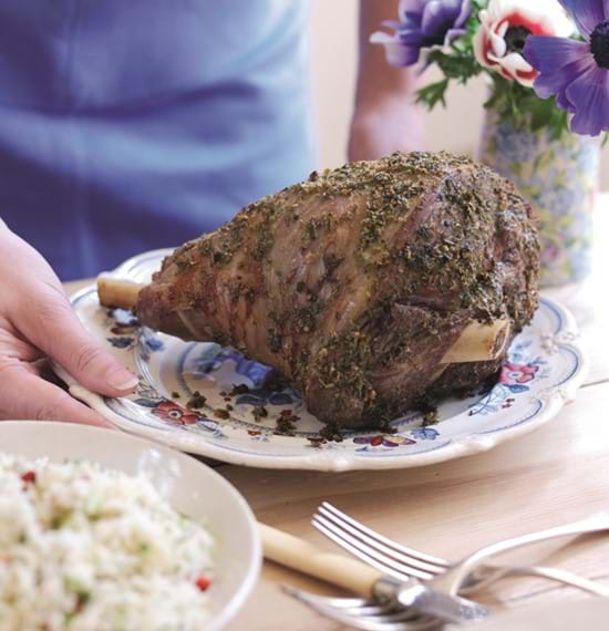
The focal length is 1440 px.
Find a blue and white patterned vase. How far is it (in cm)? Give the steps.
Location: (550, 189)
Edge pixels: (491, 110), (586, 273)
Size in pixels = √((586 − 491)² + (273 − 110)²) = 189 px
Real size ≈ 15.1 cm
Depth = focal length × real size ÷ size in pixels = 1440 × 15.1 ÷ 189 = 115.0 cm
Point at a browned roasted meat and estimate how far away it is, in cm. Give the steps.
Location: (360, 282)
Edge pixels: (141, 319), (536, 252)
Size in pixels = √((536 − 141)² + (319 − 252)²) = 401 px
Real size ≈ 24.8 cm
Depth = focal length × real size ÷ size in pixels = 1440 × 24.8 ÷ 401 = 89.1 cm
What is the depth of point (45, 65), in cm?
120.4
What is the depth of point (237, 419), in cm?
91.1
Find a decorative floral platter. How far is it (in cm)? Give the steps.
Location: (248, 396)
Edge pixels: (58, 370), (563, 405)
Size in pixels = √((563 − 58)² + (405 − 370)²) = 506 px
Real size ≈ 32.1 cm
Depth = focal length × real size ÷ size in pixels = 1440 × 32.1 ÷ 506 = 91.4 cm
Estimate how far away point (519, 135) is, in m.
1.136
